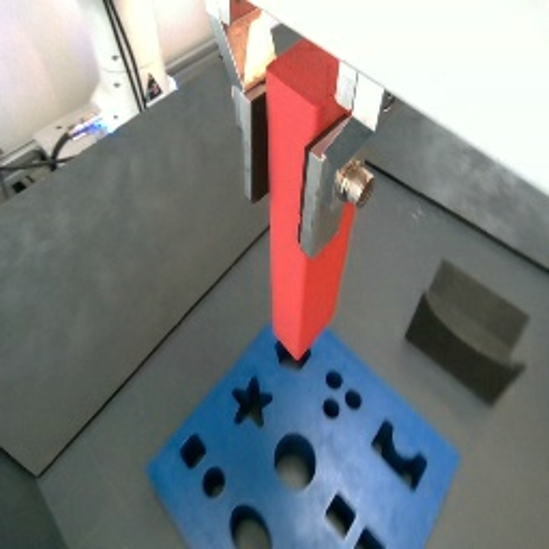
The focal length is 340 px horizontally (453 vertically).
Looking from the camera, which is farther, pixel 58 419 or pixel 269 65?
pixel 58 419

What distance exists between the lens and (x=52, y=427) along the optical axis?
0.385 metres

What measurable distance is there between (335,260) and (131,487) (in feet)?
1.063

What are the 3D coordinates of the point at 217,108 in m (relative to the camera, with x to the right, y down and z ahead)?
(-0.078, -0.194, 0.514)

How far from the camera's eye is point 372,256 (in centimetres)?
54.1

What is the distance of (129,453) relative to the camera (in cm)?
39.3

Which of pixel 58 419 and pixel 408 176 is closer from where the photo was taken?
pixel 58 419

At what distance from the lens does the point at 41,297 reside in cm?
38.1

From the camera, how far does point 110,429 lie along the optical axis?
407 millimetres

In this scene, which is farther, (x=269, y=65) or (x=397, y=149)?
(x=397, y=149)

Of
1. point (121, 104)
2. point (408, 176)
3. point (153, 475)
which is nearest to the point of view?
point (153, 475)

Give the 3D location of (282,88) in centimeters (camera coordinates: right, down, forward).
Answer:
(0.5, -5.1, 12.0)

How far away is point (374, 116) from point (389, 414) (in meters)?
0.319

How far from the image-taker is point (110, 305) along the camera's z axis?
424mm

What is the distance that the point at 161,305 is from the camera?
0.462 metres

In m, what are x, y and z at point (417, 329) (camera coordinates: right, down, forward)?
(0.197, 0.052, 0.442)

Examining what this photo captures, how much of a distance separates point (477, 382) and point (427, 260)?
0.170 m

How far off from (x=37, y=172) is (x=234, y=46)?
2.591 feet

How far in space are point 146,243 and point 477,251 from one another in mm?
512

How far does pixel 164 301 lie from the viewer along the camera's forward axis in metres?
0.464

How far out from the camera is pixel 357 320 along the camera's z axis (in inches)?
18.93

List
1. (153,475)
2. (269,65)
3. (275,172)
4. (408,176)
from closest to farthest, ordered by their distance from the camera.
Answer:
1. (269,65)
2. (275,172)
3. (153,475)
4. (408,176)

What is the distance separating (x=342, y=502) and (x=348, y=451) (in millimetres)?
37
